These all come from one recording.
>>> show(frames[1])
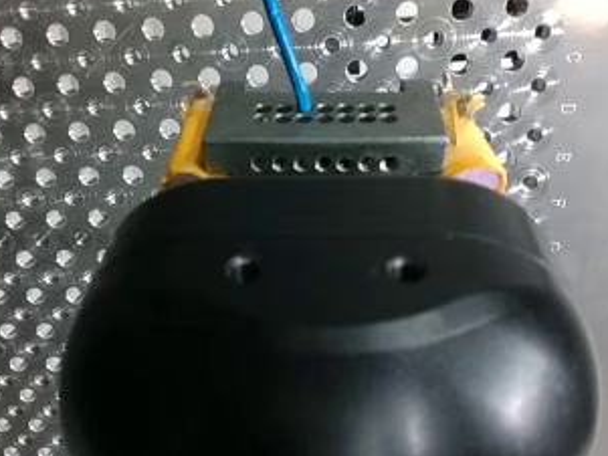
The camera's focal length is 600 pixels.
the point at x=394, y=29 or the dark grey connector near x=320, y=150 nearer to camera dark grey connector near x=320, y=150
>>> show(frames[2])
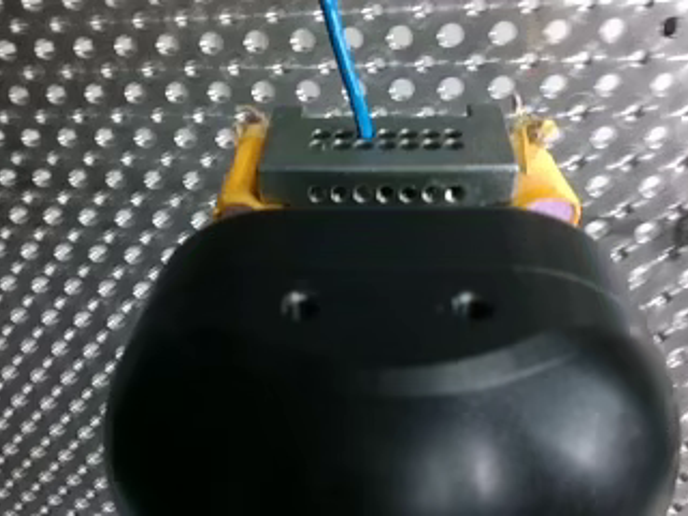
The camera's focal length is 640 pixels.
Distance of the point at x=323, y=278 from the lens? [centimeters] 8.1
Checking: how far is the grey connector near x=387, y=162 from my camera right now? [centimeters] 11.7
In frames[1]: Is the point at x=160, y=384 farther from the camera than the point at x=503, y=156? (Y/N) N.
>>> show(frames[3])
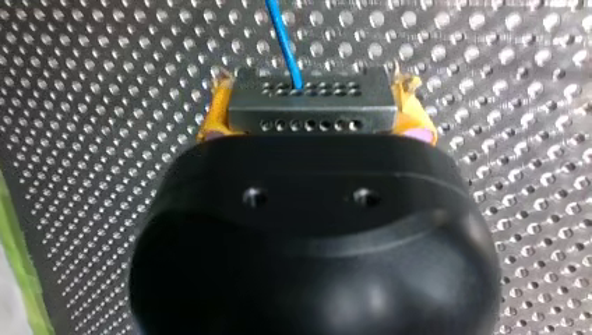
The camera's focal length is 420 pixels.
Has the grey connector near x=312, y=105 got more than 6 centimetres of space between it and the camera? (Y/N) Y.
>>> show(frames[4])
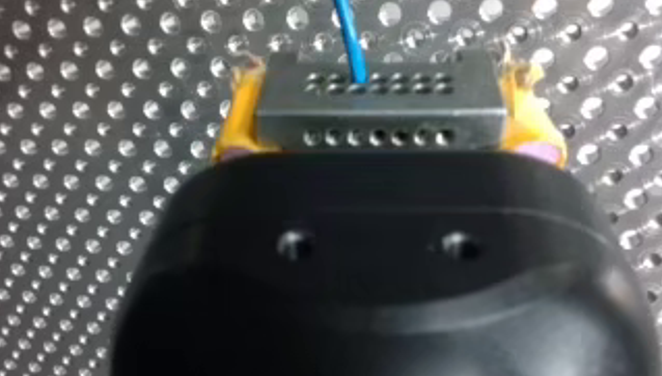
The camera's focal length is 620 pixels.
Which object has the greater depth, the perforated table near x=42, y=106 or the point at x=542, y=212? perforated table near x=42, y=106
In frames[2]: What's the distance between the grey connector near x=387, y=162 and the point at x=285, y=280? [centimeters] 4.4
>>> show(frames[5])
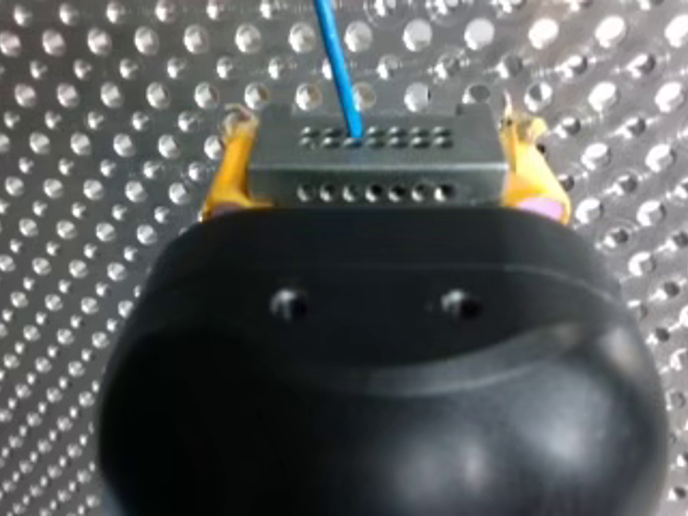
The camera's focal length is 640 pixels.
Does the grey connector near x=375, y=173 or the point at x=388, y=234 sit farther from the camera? grey connector near x=375, y=173
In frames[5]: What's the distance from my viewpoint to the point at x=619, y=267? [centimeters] 23.3
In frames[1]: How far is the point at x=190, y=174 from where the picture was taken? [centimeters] 11.7
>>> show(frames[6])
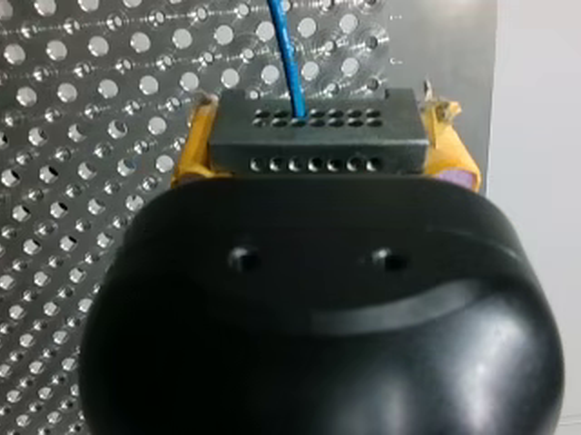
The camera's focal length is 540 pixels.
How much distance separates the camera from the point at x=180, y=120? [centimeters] 28.3
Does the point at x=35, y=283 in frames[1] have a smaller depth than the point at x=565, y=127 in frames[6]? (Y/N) Y.
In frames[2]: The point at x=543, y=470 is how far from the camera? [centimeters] 6.7
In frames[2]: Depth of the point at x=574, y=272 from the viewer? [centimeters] 8.2
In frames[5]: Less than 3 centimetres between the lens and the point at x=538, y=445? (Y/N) N.
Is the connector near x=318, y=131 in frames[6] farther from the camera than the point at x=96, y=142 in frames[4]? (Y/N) N.
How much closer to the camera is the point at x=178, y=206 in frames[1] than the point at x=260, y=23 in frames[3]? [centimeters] 21.0
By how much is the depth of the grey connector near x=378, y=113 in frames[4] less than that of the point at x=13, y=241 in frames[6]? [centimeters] 18.9
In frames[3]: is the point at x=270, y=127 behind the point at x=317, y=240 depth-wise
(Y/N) Y.
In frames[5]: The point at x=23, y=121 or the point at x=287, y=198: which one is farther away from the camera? point at x=23, y=121
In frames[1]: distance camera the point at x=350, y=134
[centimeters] 11.8
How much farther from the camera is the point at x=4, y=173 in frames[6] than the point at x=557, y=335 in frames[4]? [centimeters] 22.3
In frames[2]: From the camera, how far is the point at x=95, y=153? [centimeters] 31.5
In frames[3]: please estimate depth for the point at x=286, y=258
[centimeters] 6.7
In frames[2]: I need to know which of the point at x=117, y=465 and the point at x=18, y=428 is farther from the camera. point at x=18, y=428
